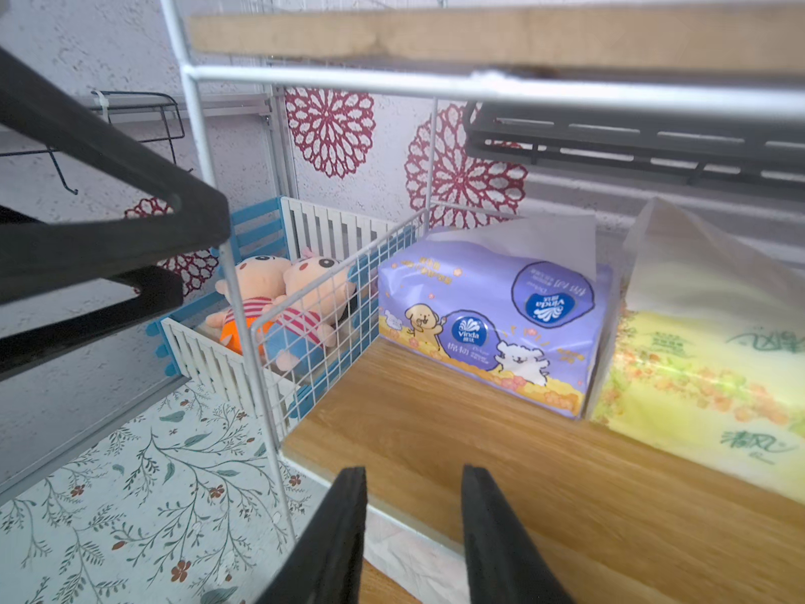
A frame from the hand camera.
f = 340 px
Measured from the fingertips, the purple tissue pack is 116 mm away.
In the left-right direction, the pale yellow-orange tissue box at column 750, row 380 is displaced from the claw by 144 mm to the right.
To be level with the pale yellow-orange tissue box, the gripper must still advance 53 mm.
